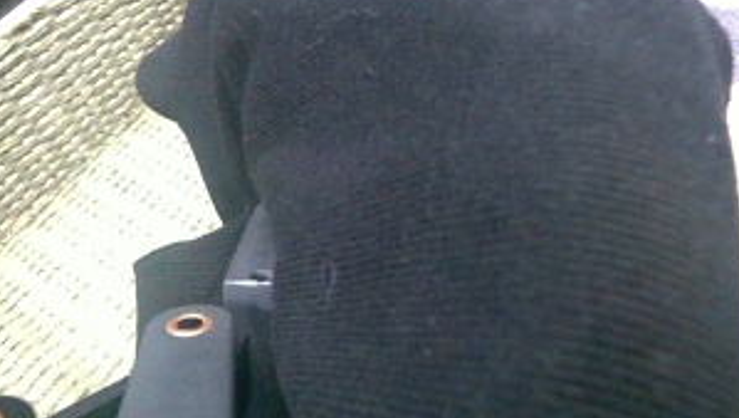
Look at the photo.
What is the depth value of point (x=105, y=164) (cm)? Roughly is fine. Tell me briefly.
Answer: Depth: 40 centimetres.
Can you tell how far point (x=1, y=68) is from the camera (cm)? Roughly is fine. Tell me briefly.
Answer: Roughly 32 centimetres from the viewpoint.
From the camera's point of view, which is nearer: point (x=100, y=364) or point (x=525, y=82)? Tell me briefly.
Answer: Going with point (x=525, y=82).
